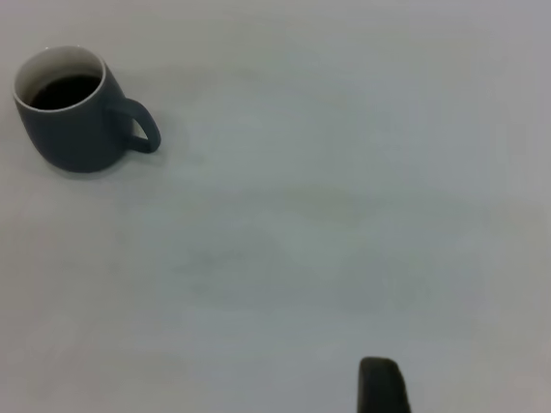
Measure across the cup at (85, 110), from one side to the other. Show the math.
Physical span: about 10.0 cm
Edges: (39, 152), (116, 83)
Span in pixels = sqrt((116 - 39)^2 + (152 - 83)^2) = 103 px
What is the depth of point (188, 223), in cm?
54.6
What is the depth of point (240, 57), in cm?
65.4
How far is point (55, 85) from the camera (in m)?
0.554
